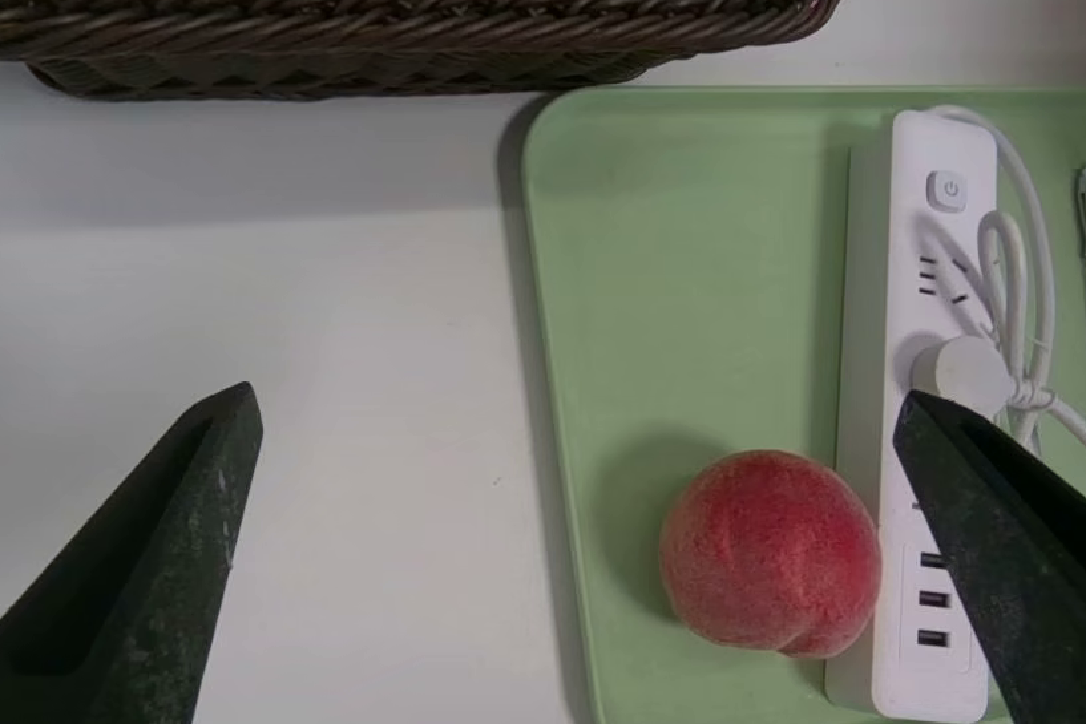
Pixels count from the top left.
Prompt: If you rotated this photo by 180 degrees, would the power strip seen at <909, 675> be the lower of the two, compared with the peach seen at <767, 542>?
Response: No

Prompt: If a gradient fades the image to black at its top edge, which of the peach seen at <767, 542> or the power strip seen at <909, 675> would be dimmed more?
Response: The peach

